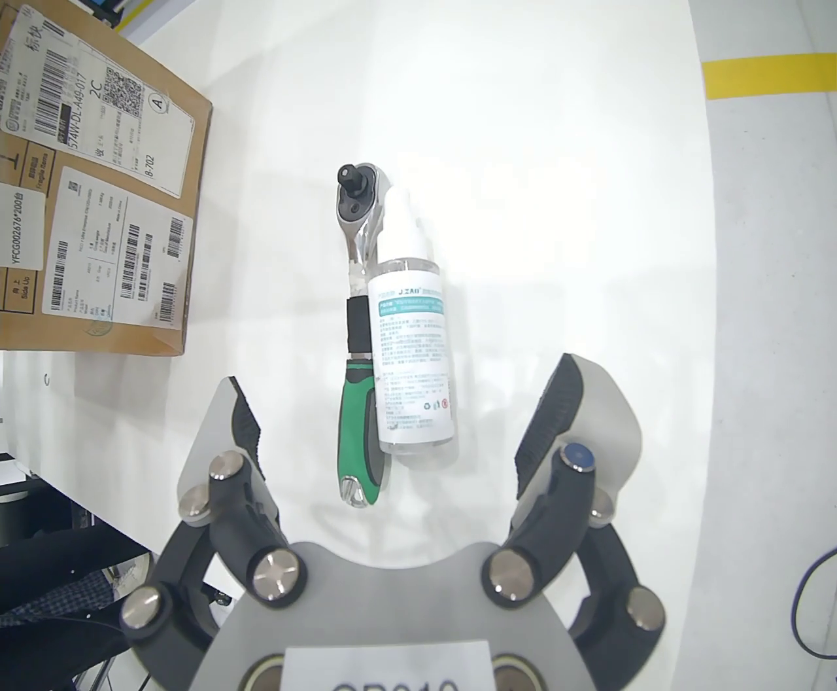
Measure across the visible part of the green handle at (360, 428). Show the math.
True span ≈ 8.4 cm
Edge pixels: (360, 359), (360, 506)
Span in the image = 506 - 359 = 147 px
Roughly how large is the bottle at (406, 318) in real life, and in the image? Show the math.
True span ≈ 14.9 cm
Edge pixels: (396, 186), (418, 452)
Span in the image = sqrt((418 - 396)^2 + (452 - 186)^2) = 267 px
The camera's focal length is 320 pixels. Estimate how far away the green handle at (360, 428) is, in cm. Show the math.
Depth = focal length * true span / span in the image = 320 * 8.4 / 147 = 18.3 cm
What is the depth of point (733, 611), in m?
0.126
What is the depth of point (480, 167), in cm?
18.1
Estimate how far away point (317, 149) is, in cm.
23.0
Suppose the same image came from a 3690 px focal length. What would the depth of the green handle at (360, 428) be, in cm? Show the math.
Depth = focal length * true span / span in the image = 3690 * 8.4 / 147 = 210.9 cm
